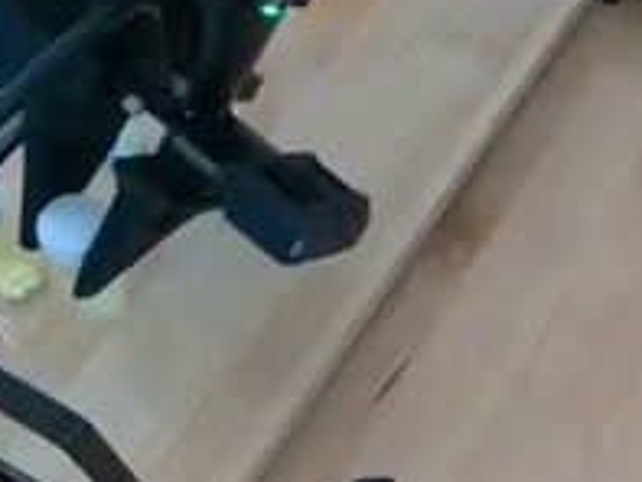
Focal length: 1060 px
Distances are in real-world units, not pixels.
The distance separating pixel (487, 340) and pixel (281, 4) is roughly two hundred six millimetres.
The distance separating pixel (210, 96) and pixel (151, 477) is roughly one hundred sixty-five millimetres.
The distance separating pixel (474, 76) and pixel (395, 193) is roughly eighty millimetres.
Pixel (395, 193) appears at a camera distance of five hundred nine millimetres.
The distance from the camera to pixel (210, 96) is three hundred eighty millimetres.
Of pixel (474, 76) and pixel (281, 4), the shallower in depth is pixel (281, 4).
By my estimate, pixel (487, 340) is five hundred nine millimetres from the camera.
